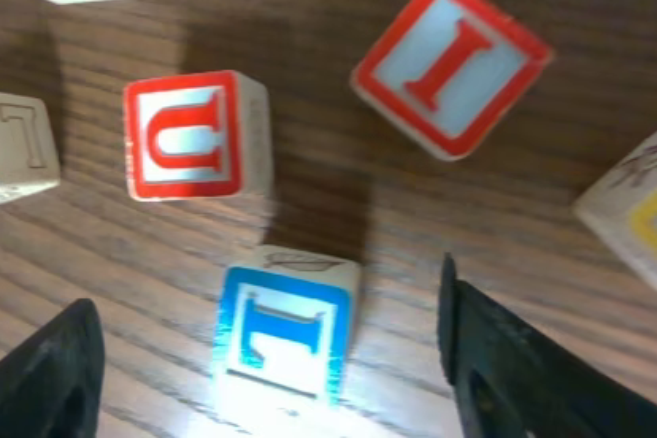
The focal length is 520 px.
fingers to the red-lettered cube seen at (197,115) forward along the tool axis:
4.5 centimeters
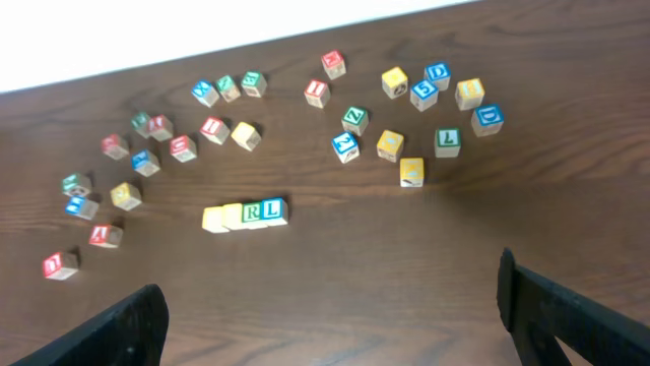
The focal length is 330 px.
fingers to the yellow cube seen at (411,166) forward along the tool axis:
34.2 centimeters
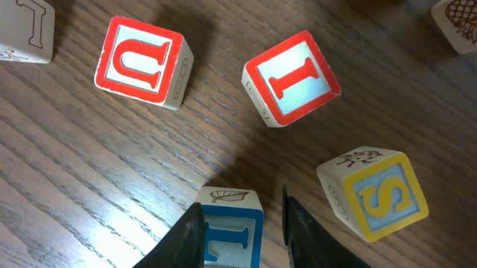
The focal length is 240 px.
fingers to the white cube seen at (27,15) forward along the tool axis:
4.7 centimeters
